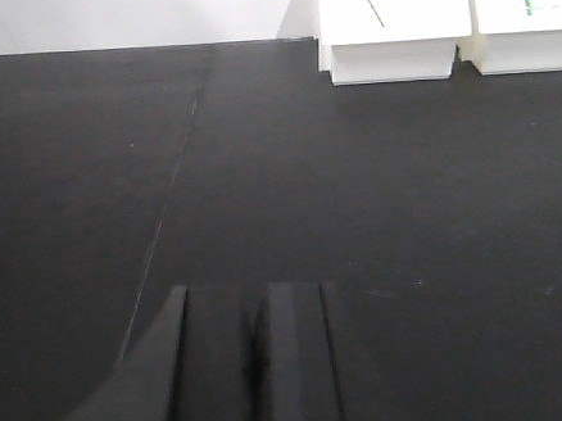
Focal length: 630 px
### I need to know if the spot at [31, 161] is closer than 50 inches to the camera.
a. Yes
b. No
a. Yes

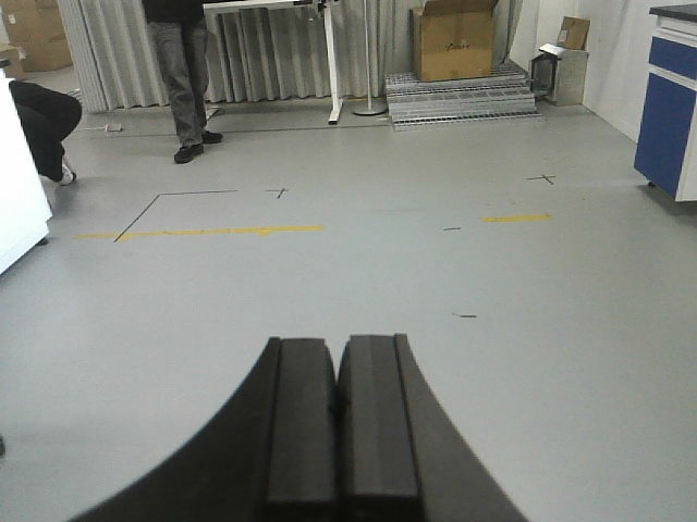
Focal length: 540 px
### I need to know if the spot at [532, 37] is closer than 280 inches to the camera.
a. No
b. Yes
b. Yes

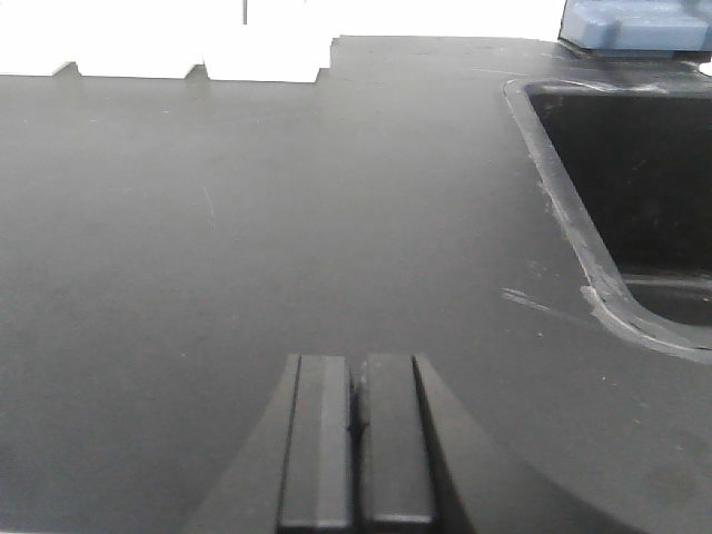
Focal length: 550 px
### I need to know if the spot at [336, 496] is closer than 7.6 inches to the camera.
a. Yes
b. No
a. Yes

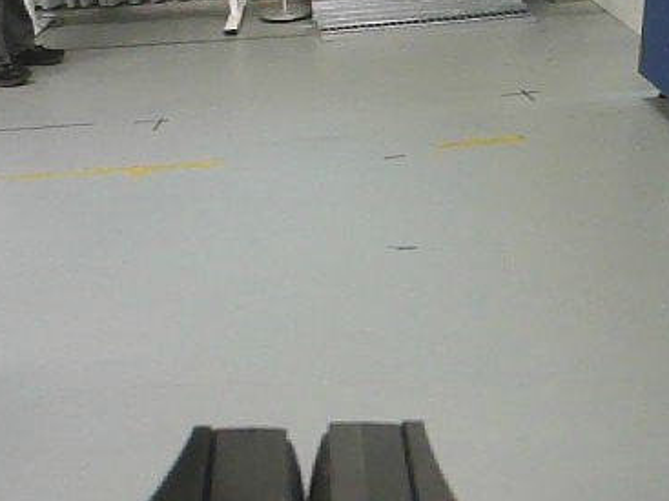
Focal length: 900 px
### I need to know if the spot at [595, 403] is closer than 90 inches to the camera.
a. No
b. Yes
b. Yes

